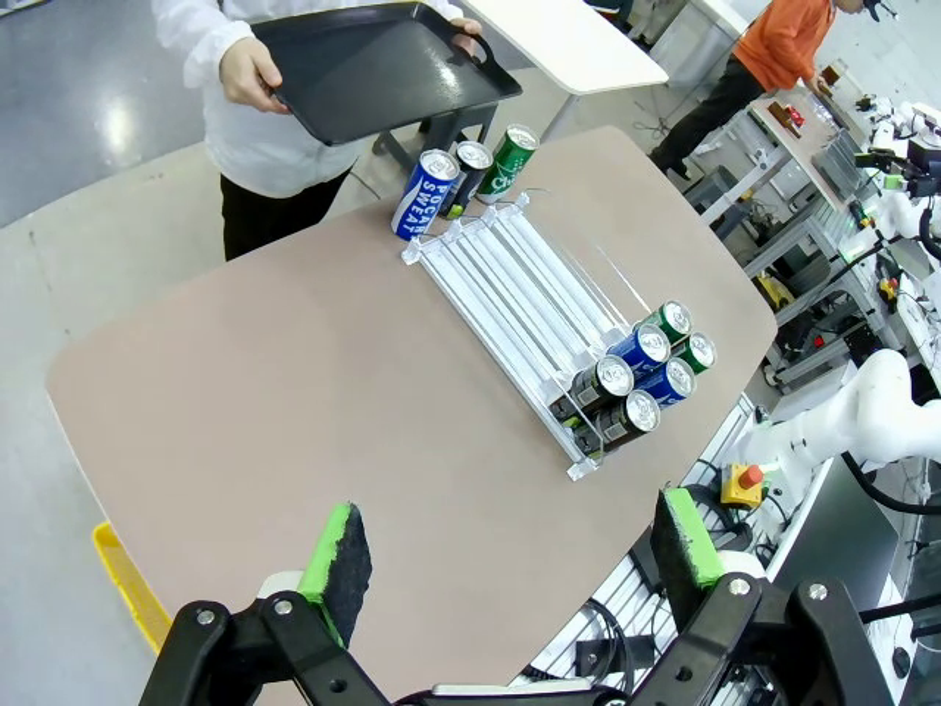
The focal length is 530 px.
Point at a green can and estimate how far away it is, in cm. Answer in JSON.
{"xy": [671, 316], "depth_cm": 66.4}
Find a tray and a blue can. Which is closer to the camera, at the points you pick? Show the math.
Tray: at (374, 69), depth ≈ 69.7 cm
Blue can: at (644, 349), depth ≈ 62.2 cm
Comparison: 62.2 < 69.7
Closer to the camera: blue can
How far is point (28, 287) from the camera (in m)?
1.219
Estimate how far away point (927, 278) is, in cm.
201.2
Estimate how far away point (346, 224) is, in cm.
69.0
